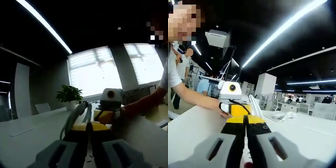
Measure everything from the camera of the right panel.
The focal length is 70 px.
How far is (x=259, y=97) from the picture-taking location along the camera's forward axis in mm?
4882

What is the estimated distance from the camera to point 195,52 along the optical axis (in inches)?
153.24

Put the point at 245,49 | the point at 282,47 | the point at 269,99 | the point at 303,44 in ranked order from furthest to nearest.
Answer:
1. the point at 269,99
2. the point at 245,49
3. the point at 282,47
4. the point at 303,44

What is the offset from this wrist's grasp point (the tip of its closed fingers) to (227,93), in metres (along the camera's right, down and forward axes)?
(-0.083, -0.020, 0.115)

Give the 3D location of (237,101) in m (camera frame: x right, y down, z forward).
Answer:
(-0.050, 0.060, 0.247)

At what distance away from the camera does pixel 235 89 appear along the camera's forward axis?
0.859 feet

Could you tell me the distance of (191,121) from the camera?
0.142 meters

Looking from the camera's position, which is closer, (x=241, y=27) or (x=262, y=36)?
(x=241, y=27)

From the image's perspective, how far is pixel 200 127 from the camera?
14.2cm

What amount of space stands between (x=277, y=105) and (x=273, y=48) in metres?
2.521

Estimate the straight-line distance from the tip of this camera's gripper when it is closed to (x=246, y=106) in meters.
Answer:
0.058

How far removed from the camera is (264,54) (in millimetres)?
3344

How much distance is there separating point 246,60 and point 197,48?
3290 mm

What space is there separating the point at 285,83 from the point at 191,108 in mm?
6078

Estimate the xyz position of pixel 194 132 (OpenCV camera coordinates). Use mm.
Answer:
(-138, 121, 108)

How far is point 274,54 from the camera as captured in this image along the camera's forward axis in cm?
312.3

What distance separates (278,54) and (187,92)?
3.465 meters

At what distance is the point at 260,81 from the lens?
17.619 ft

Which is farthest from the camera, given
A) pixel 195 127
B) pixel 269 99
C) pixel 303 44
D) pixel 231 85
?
pixel 269 99

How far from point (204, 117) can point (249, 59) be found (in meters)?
3.892

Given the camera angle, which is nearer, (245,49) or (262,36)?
(262,36)

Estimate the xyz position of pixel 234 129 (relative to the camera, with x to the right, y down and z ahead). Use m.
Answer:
(-0.018, 0.050, 0.068)

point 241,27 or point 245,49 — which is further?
point 245,49

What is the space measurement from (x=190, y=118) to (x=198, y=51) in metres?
5.223

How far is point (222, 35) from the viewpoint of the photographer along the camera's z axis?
2.015 m

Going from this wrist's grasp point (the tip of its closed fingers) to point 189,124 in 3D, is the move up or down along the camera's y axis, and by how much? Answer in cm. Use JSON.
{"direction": "down", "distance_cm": 6.2}

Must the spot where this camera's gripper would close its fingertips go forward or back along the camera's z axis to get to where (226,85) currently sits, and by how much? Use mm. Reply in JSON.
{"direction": "forward", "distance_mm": 122}
